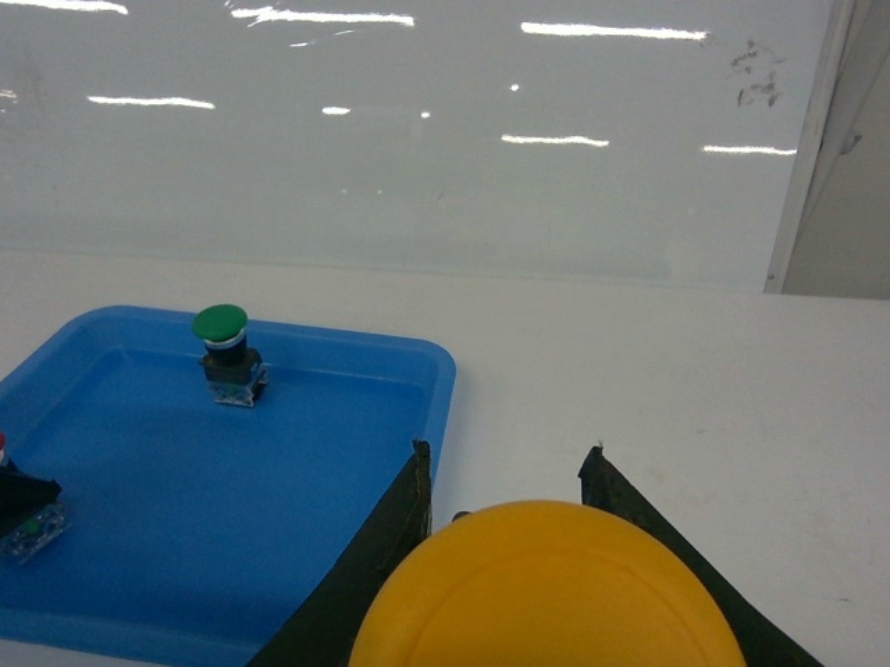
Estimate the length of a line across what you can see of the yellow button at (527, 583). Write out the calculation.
Actual size ≈ 3.9 cm
Edge pixels: (384, 583), (701, 583)
Size in the image = 701 - 384 = 317 px
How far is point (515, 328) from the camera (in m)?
0.529
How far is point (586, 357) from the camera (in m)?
0.500
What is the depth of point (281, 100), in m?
0.550
